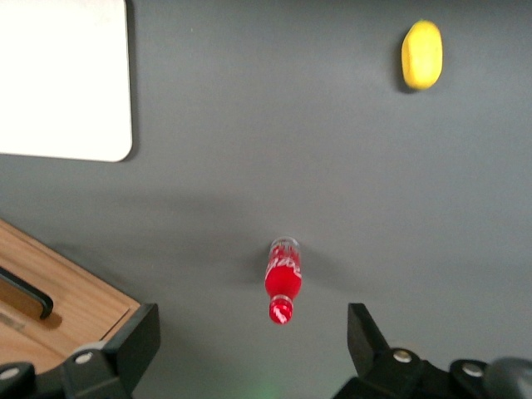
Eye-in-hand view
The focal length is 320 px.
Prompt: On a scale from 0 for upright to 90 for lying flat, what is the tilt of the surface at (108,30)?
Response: 89°

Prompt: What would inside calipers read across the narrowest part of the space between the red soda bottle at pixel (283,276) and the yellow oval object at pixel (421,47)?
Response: 286 millimetres

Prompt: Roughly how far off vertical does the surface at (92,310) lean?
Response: 1°

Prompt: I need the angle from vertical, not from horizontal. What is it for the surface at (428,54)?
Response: 85°

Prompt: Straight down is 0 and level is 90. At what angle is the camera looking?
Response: 15°

